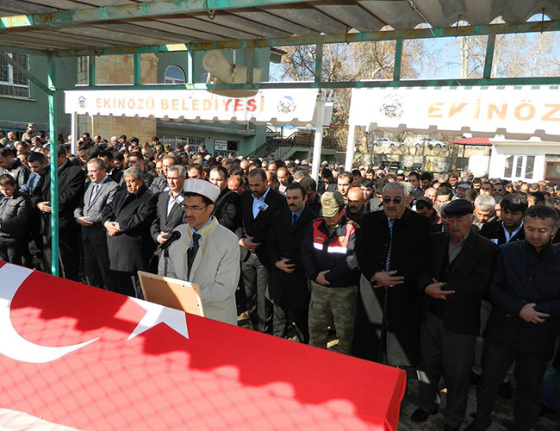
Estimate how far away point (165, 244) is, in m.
2.770
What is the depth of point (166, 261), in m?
2.977
